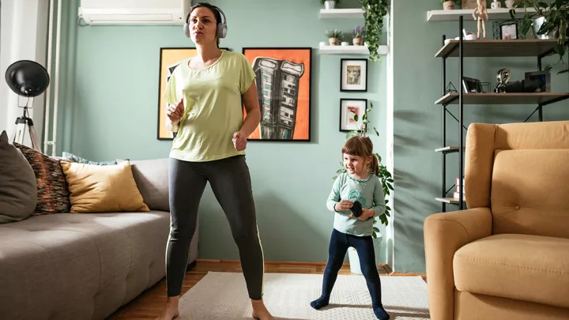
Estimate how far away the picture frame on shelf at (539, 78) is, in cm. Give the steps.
Opposite edges: (524, 79), (550, 79)
Physical size ≈ 17.2 cm
Apparent size = 550 - 524 = 26 px
Focal length ≈ 380 px
Distance from the camera = focal length × physical size / apparent size = 380 × 17.2 / 26 = 251.4 cm
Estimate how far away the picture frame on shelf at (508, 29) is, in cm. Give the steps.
Opposite edges: (492, 30), (519, 29)
Physical size ≈ 17.8 cm
Apparent size = √((519 - 492)² + (30 - 29)²) = 27 px
Distance from the camera = focal length × physical size / apparent size = 380 × 17.8 / 27 = 250.5 cm
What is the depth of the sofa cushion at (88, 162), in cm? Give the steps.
Opposite edges: (61, 155), (115, 164)
Physical size ≈ 37.2 cm
Apparent size = √((115 - 61)² + (164 - 155)²) = 55 px
Distance from the camera = focal length × physical size / apparent size = 380 × 37.2 / 55 = 257.0 cm
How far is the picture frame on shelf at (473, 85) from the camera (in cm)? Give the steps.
Opposite edges: (463, 85), (482, 85)
Physical size ≈ 13.1 cm
Apparent size = 482 - 463 = 19 px
Distance from the camera = focal length × physical size / apparent size = 380 × 13.1 / 19 = 262.0 cm
